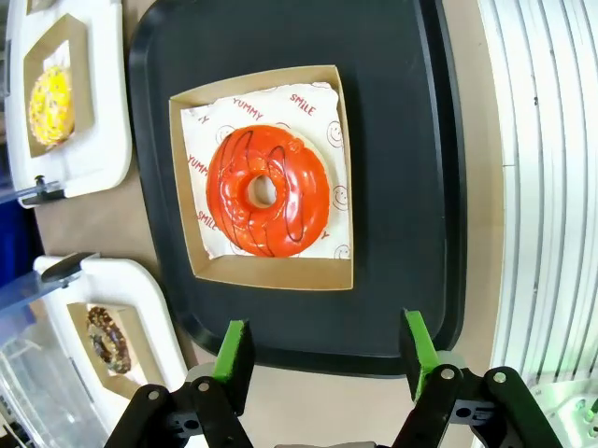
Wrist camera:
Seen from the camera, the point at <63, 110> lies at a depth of 27.8 cm.
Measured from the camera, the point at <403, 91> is 20.7 cm away.
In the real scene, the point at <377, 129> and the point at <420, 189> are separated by 5.1 cm, point to point.
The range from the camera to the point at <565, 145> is 27.2 cm.
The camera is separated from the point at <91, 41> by 27.0 cm.
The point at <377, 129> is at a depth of 22.1 cm.
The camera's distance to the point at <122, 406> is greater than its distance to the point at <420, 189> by 23.3 cm.
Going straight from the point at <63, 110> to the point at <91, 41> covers 8.3 cm.
